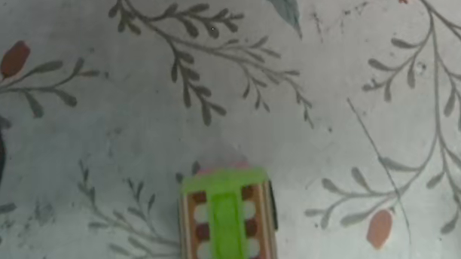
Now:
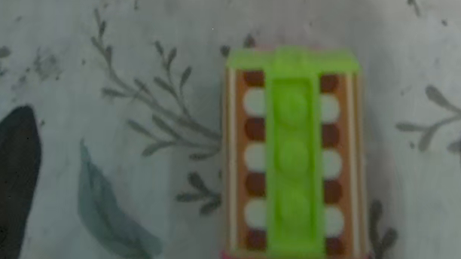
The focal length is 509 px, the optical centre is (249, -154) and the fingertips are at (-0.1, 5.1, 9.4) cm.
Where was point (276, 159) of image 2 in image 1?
[218, 251]
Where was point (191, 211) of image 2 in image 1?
out of view
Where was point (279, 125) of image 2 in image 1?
[218, 227]
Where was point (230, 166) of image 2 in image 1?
out of view
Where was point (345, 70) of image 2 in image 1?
[257, 181]
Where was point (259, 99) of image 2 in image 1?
[203, 211]
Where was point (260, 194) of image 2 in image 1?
out of view
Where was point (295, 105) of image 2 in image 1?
[227, 211]
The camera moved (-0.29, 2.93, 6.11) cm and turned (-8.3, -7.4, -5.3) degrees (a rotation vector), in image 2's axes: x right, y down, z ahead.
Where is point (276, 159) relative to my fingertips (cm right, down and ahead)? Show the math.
Match in image 1: (218, 251)
Lens distortion: small, but non-square pixels can throw off triangulation
Estimated depth ≈ 8.8 cm
Right of the camera ≈ 0.5 cm
Down from the camera ≈ 5.0 cm
Offset = (right, down, depth) - fingertips = (0.5, 5.0, 8.8) - (-0.1, 5.1, 9.4) = (0.6, -0.1, -0.6) cm
If I closed now, would that point be between the fingertips? yes
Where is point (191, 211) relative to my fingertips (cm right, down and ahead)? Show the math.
Match in image 1: out of view, so can't triangulate
Estimated depth ≈ 11.6 cm
Right of the camera ≈ -1.3 cm
Down from the camera ≈ 7.8 cm
Offset = (right, down, depth) - fingertips = (-1.3, 7.8, 11.6) - (-0.1, 5.1, 9.4) = (-1.2, 2.7, 2.2) cm
If I closed now, would that point be between the fingertips? no
